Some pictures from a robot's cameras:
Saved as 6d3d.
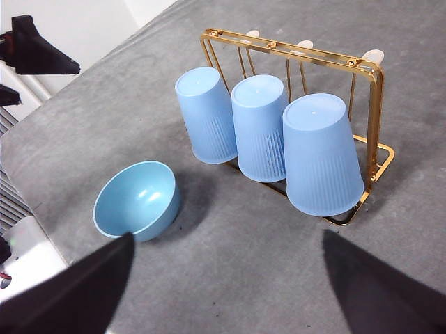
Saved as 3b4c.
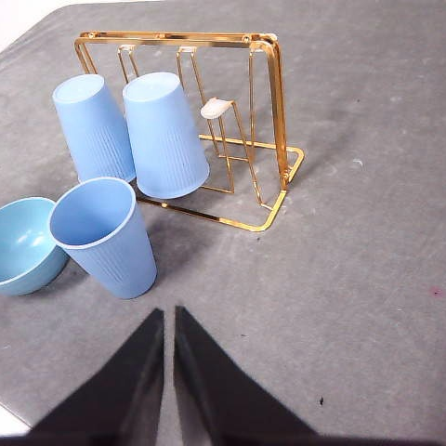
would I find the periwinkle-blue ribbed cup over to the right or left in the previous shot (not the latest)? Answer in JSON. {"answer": "right"}
